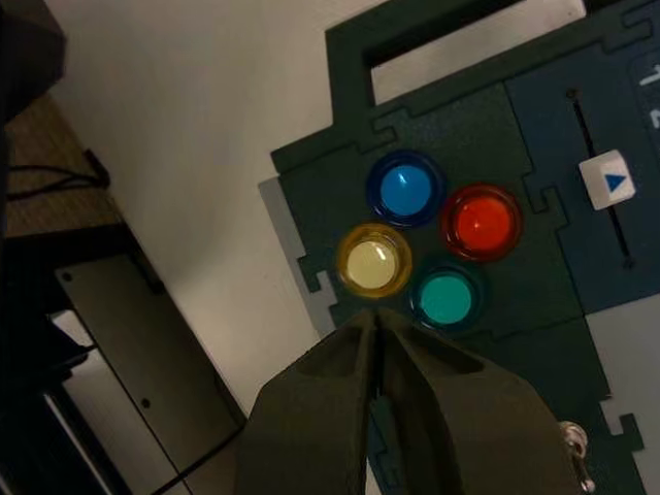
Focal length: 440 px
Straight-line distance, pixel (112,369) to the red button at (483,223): 40.4 cm.
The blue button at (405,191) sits 18.0 cm from the camera.
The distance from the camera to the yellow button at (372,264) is 18.9 cm.
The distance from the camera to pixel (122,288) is 50.6 cm.
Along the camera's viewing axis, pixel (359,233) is 19.2 cm out.
